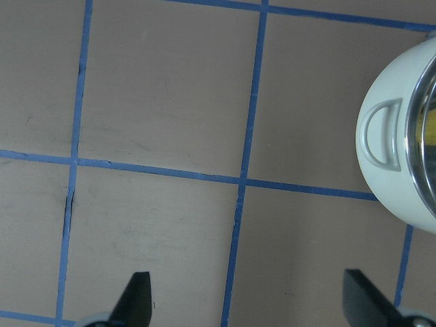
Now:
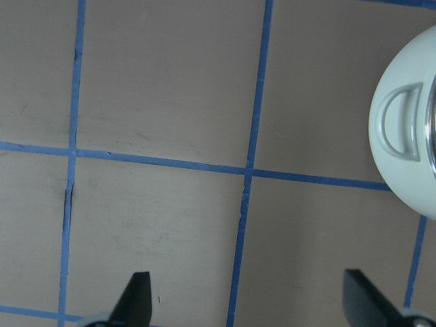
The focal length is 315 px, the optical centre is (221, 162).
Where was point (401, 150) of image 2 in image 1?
[384, 161]
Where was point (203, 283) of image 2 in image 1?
[198, 290]
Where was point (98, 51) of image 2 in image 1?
[101, 66]
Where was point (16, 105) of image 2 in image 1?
[21, 116]
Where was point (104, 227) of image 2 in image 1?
[103, 234]
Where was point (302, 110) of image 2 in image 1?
[293, 123]
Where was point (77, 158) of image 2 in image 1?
[78, 167]
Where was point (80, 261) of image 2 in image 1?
[79, 267]
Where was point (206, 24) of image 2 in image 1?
[203, 42]
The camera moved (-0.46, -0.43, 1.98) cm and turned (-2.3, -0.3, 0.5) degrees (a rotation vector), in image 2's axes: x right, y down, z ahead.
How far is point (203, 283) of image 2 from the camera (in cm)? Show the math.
In image 1: (198, 290)
Lens distortion: small
Without the rotation = (198, 290) rotated by (2.3, 0.3, -0.5) degrees = (201, 276)
Parallax in y = 276 - 283 = -7 px, too small to triangulate
Estimated depth: about 43.8 cm
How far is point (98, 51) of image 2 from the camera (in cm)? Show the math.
In image 1: (101, 66)
Lens distortion: small
Without the rotation = (101, 66) rotated by (2.3, 0.3, -0.5) degrees = (100, 53)
Parallax in x = 100 - 98 = 2 px, too small to triangulate
Estimated depth: about 41.0 cm
